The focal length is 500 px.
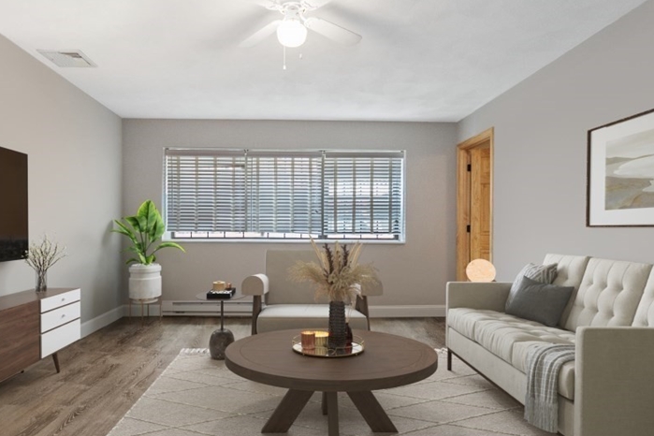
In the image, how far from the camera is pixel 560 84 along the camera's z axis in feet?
13.7

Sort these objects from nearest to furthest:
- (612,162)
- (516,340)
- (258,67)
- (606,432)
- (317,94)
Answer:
1. (606,432)
2. (516,340)
3. (612,162)
4. (258,67)
5. (317,94)

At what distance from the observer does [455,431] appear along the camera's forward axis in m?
2.77

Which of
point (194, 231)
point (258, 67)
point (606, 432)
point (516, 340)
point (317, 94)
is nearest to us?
point (606, 432)

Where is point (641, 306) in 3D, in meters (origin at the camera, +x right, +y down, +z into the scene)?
(1.76, 0.50, 2.90)

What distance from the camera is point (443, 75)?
4667 mm

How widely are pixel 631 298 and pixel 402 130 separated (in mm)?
4064

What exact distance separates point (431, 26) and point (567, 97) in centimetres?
134

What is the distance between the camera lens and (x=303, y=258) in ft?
15.8

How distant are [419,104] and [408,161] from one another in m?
1.06

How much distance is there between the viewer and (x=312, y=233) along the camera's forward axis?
663 centimetres

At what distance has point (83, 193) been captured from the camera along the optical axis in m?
5.04

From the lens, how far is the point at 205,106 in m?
5.71

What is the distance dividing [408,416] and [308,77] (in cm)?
311

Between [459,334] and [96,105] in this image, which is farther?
[96,105]

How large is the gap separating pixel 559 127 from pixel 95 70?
13.2 ft

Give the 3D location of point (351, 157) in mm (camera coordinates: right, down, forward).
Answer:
(309, -794, 6619)

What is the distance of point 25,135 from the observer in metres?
3.93

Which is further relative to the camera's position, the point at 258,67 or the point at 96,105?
the point at 96,105

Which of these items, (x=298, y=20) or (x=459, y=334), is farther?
(x=459, y=334)

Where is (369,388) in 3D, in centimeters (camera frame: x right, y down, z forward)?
(18, 75, 218)

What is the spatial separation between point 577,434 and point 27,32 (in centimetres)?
422

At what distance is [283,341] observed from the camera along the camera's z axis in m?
2.92
